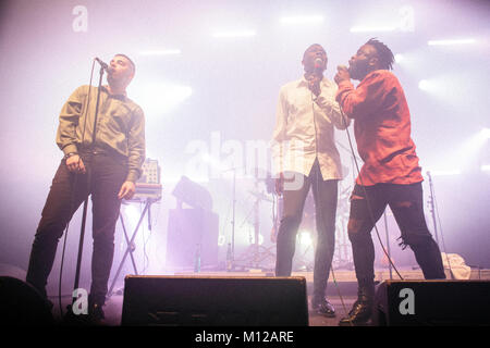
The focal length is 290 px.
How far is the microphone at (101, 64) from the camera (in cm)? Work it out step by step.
Edge pixels: (94, 58), (108, 69)
Physical size parallel to the image plane ≈ 11.8 cm
Size in the image = sqrt((108 - 94)^2 + (69 - 58)^2) = 18 px
Distance from the camera = focal length * physical size / size in the image = 290 * 11.8 / 18 = 190.1 cm
